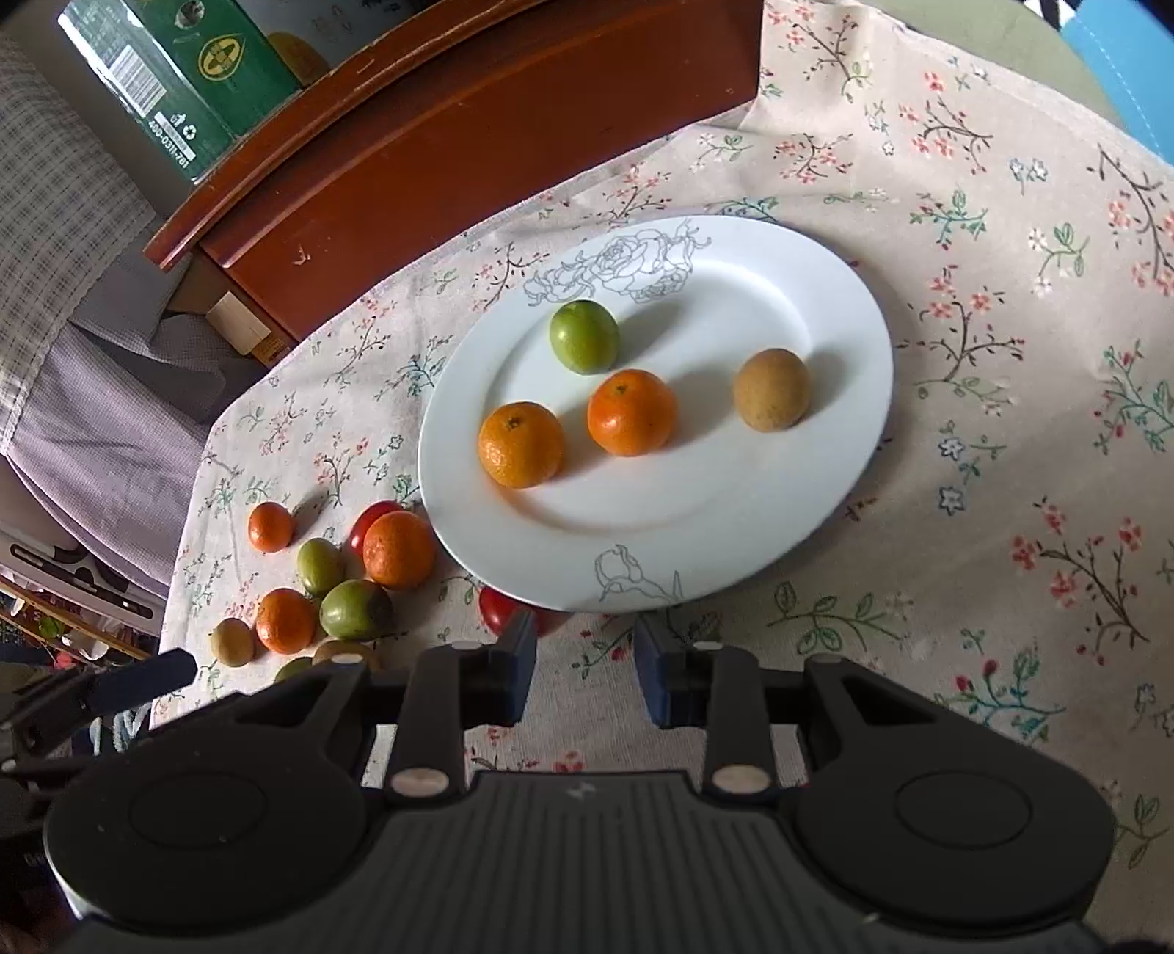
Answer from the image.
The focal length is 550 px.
Accounting for perspective, the smaller of the white plate seen at column 843, row 309 and the green fruit seen at column 585, row 337 is the green fruit.
direction to move the green fruit seen at column 585, row 337 to reach the brown kiwi, left or right: right
Left/right direction to push the white plate seen at column 843, row 309 to the green fruit seen at column 585, row 337: left.
